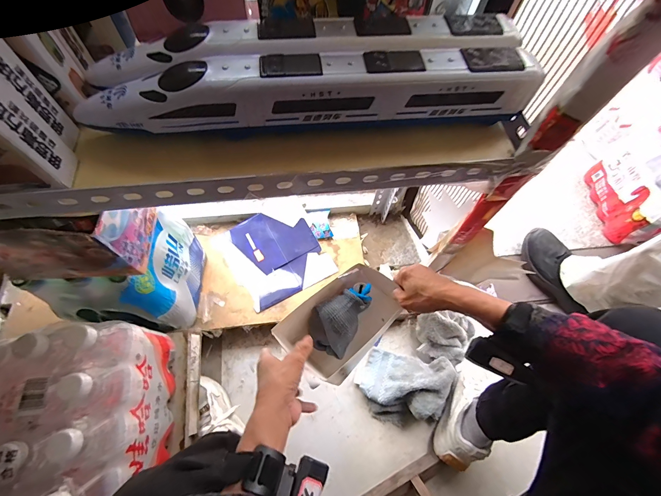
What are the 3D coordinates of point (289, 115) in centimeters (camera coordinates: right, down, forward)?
(-3.7, -11.7, 27.9)

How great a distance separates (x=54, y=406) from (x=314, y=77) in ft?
1.553

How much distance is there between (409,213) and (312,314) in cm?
49.4

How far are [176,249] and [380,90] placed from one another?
1.660ft

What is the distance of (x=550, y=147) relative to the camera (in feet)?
0.871

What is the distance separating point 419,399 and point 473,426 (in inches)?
4.18

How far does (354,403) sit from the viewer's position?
2.349 ft

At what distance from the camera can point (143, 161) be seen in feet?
0.945

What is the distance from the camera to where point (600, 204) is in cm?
92.2

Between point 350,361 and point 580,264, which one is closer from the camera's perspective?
point 350,361

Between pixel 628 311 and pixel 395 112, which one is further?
pixel 628 311

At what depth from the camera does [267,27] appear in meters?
0.283

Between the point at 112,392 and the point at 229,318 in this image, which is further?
the point at 229,318

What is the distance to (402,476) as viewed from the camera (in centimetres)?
64.7

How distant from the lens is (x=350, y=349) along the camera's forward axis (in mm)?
495

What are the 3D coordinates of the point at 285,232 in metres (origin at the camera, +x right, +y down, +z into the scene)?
(-0.114, -0.038, 0.797)

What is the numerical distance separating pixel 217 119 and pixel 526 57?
277 mm

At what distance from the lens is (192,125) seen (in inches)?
10.89

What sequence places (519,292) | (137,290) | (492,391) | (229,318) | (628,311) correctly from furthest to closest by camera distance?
(519,292) > (229,318) > (492,391) > (137,290) > (628,311)

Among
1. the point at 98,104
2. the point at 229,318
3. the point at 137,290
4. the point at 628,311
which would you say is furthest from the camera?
the point at 229,318

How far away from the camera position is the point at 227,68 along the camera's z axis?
0.256 metres

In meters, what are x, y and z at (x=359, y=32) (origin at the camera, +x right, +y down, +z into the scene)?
(0.026, -0.193, 0.283)

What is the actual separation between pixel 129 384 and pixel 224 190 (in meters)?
0.366
